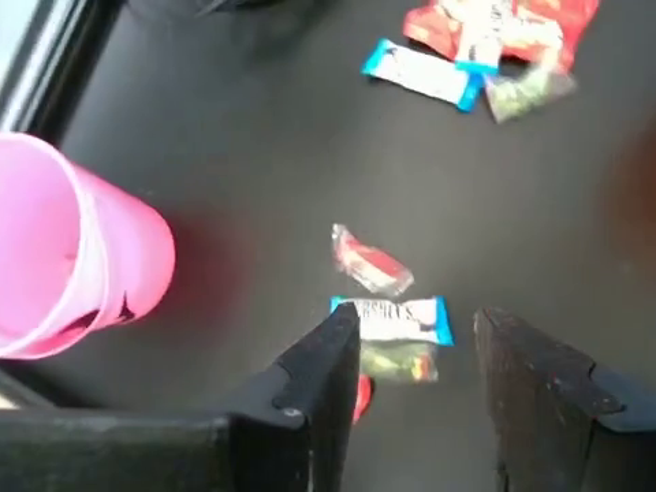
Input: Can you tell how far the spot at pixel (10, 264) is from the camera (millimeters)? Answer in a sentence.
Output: The spot at pixel (10, 264) appears at a camera distance of 358 millimetres.
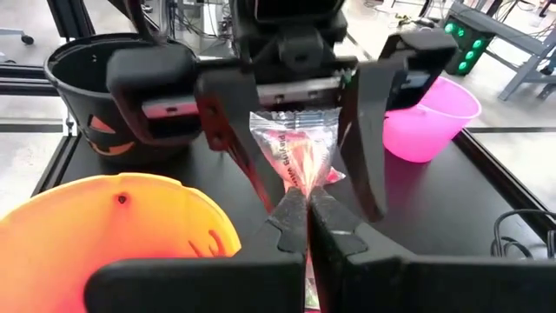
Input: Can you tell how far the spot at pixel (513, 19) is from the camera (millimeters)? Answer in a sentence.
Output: The spot at pixel (513, 19) appears at a camera distance of 2919 millimetres.
